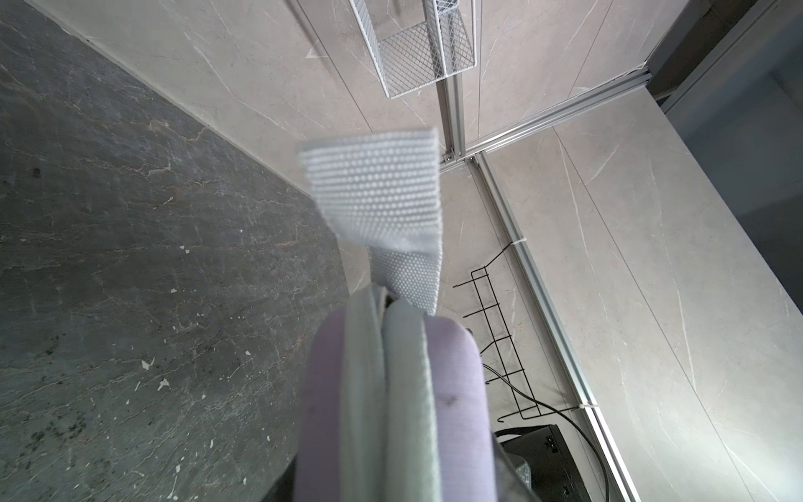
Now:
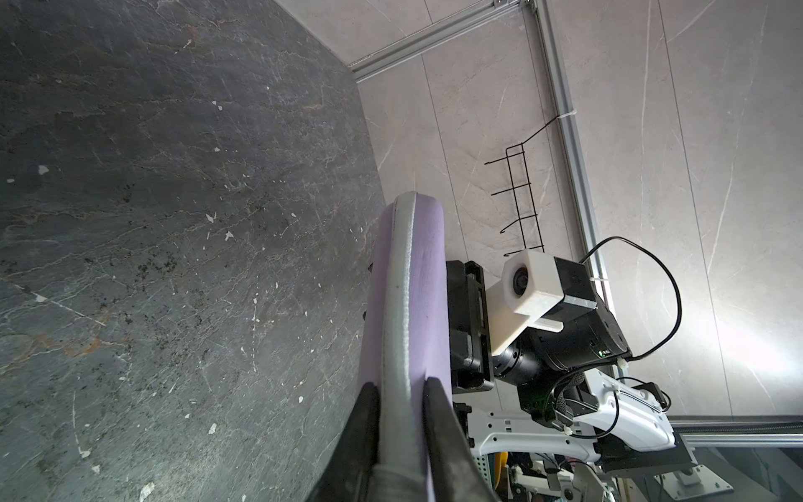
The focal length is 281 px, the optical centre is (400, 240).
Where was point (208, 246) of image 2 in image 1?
[133, 399]
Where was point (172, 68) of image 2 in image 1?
[146, 221]
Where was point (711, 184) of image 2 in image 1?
[662, 298]
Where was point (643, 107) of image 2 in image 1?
[581, 233]
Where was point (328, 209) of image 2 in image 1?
[291, 343]
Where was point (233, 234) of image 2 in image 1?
[170, 382]
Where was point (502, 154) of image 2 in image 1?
[468, 277]
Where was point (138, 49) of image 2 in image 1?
[117, 208]
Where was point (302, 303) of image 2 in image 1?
[242, 467]
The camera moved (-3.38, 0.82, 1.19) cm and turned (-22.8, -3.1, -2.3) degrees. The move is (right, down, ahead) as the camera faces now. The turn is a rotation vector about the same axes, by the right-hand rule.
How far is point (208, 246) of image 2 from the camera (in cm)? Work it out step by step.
In image 1: (133, 399)
Lens distortion: small, but non-square pixels can throw off triangulation
Depth ~ 27.7 cm
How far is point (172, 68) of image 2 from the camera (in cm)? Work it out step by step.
In image 1: (146, 221)
Lens distortion: small, but non-square pixels can throw off triangulation
Depth ~ 27.8 cm
